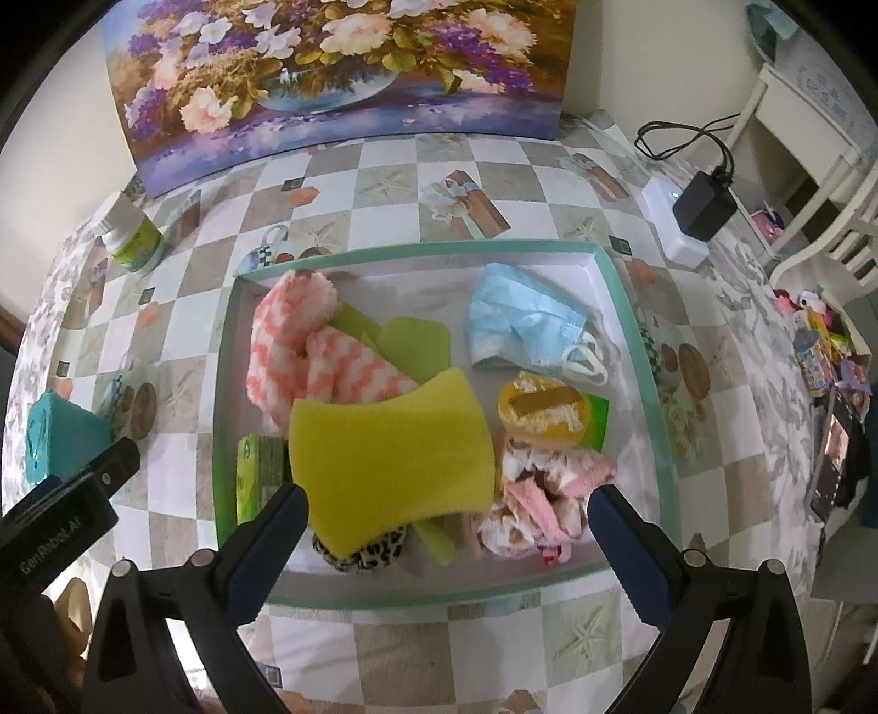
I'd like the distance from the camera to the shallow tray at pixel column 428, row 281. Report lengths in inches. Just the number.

9.9

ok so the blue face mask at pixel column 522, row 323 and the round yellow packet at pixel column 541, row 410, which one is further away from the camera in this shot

blue face mask

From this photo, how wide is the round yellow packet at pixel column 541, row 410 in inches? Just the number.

2.0

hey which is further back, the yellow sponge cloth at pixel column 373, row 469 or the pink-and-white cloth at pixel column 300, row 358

pink-and-white cloth

